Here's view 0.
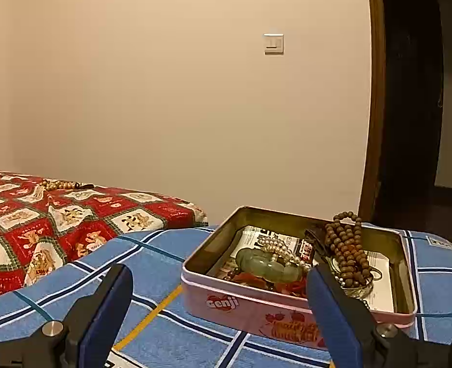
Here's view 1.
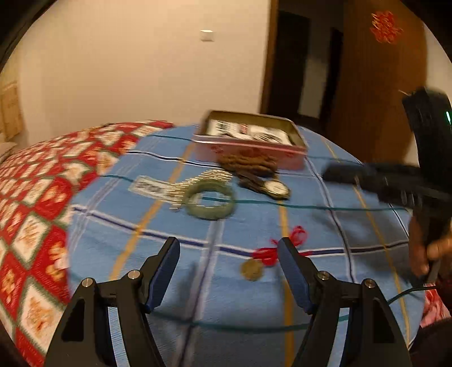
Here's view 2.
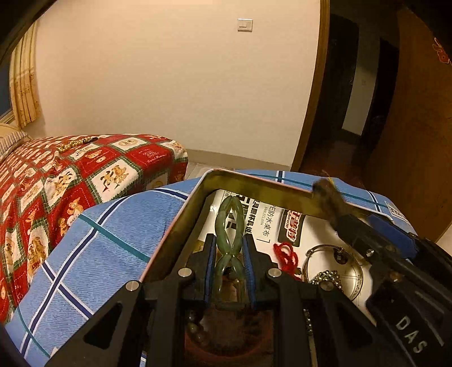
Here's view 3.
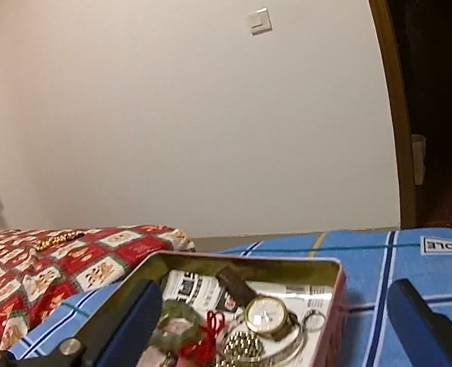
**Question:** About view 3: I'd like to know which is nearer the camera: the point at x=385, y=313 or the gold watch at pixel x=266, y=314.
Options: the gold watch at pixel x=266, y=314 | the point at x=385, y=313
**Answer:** the point at x=385, y=313

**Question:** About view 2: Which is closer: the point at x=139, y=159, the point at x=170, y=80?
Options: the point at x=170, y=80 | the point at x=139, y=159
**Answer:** the point at x=139, y=159

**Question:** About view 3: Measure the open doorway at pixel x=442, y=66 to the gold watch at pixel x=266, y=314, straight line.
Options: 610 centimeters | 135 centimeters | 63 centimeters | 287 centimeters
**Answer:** 287 centimeters

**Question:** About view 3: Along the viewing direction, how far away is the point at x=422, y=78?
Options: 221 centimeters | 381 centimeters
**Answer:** 221 centimeters

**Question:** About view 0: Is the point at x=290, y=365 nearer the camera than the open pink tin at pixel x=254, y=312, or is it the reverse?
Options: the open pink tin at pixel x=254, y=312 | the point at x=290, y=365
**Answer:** the point at x=290, y=365

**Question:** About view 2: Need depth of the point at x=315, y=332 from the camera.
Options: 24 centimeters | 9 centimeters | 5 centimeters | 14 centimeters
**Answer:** 5 centimeters

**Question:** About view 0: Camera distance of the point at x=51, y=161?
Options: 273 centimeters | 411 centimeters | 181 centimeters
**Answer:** 181 centimeters

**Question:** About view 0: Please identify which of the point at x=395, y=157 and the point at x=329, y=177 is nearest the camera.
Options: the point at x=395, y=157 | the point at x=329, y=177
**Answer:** the point at x=329, y=177

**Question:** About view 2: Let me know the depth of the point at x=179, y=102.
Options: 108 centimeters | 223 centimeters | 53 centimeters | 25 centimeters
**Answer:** 108 centimeters

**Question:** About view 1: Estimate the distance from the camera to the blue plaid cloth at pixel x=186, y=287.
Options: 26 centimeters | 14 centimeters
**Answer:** 14 centimeters

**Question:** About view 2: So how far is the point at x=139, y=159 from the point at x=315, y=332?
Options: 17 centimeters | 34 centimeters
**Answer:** 34 centimeters

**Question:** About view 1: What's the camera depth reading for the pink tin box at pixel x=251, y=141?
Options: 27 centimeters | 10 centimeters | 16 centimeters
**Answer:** 27 centimeters

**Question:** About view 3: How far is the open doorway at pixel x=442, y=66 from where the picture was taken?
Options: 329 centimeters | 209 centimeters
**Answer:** 209 centimeters

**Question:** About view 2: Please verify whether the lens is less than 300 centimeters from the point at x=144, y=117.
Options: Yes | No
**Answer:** Yes

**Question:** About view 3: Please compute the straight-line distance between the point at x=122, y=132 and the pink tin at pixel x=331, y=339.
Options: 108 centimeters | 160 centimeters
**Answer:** 160 centimeters

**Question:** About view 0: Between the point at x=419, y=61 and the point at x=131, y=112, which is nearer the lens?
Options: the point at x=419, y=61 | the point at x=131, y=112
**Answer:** the point at x=131, y=112

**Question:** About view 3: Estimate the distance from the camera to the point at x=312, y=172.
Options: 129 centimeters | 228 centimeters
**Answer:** 129 centimeters

